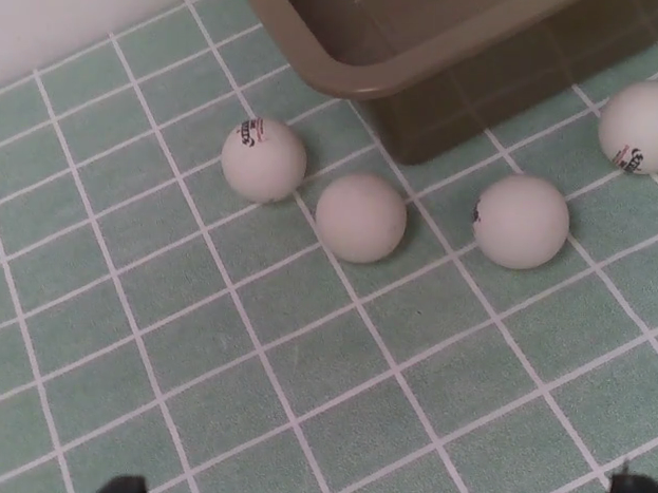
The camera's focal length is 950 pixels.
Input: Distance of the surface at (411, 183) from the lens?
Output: 447 millimetres.
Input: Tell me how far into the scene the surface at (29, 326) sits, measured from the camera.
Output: 447 millimetres.
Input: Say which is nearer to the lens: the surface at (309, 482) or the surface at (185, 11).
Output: The surface at (309, 482).
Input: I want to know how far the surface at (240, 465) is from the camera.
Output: 382 millimetres.
